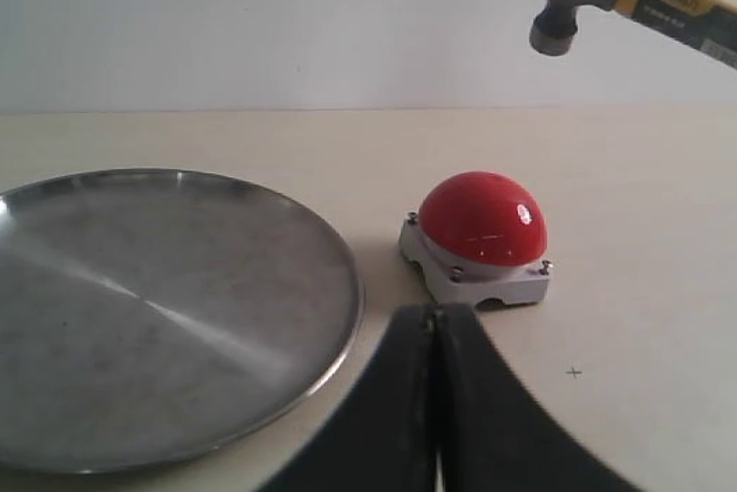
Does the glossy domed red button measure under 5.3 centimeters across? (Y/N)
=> N.
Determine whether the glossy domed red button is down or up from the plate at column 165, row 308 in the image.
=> Up.
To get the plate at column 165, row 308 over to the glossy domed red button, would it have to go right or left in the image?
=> Right.
